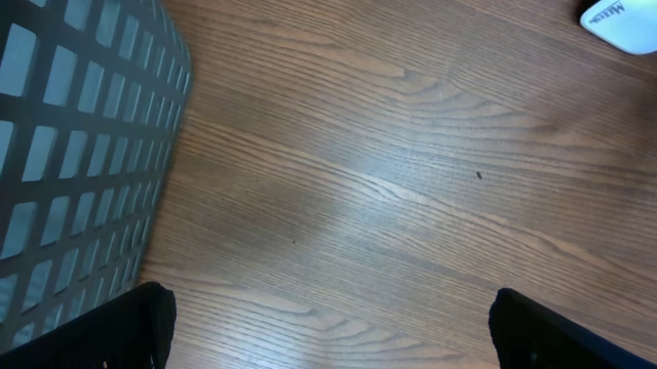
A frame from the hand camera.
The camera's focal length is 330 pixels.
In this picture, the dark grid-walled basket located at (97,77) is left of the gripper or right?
For the dark grid-walled basket, it's left.
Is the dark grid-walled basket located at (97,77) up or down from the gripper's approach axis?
Go up.
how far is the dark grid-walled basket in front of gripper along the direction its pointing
11.9 centimeters forward.
